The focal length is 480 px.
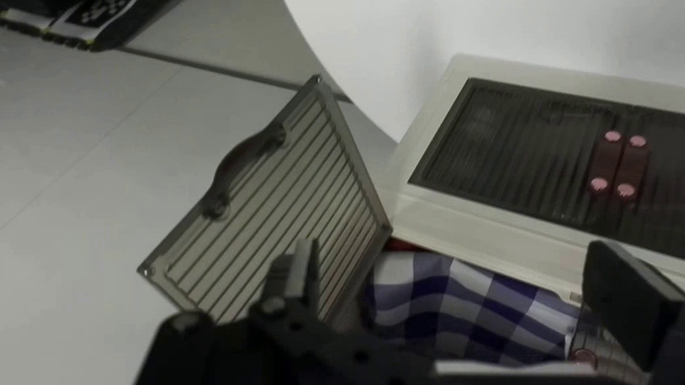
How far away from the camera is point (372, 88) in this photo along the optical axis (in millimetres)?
744

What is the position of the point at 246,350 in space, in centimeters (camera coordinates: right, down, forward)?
(-2.1, 3.6, 10.9)

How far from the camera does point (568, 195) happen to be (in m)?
0.49

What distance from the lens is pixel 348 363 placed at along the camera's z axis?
0.09 metres

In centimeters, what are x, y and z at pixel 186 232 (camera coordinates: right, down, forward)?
(-9.9, 2.6, 31.3)

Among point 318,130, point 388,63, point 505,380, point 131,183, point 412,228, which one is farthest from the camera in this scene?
point 131,183

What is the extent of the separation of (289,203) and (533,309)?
280mm

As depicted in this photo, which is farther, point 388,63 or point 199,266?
point 388,63

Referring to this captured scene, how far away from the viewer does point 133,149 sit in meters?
1.17

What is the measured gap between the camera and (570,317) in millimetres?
463

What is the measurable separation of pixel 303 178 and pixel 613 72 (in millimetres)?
444

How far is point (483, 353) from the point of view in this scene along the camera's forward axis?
0.62 metres

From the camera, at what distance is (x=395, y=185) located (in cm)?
54.1

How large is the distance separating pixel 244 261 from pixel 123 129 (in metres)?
1.01

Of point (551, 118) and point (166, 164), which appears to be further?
point (166, 164)

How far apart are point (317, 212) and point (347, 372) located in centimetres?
32.8

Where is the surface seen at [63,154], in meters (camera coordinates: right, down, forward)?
(-0.668, -0.092, 1.190)

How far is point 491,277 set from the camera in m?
0.49

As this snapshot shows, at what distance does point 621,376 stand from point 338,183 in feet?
0.99

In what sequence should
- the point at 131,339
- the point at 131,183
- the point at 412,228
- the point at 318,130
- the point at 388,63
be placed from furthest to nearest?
the point at 131,183 → the point at 131,339 → the point at 388,63 → the point at 412,228 → the point at 318,130

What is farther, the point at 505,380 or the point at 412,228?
the point at 412,228

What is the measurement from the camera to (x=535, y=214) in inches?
18.93

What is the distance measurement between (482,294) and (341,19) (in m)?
0.42
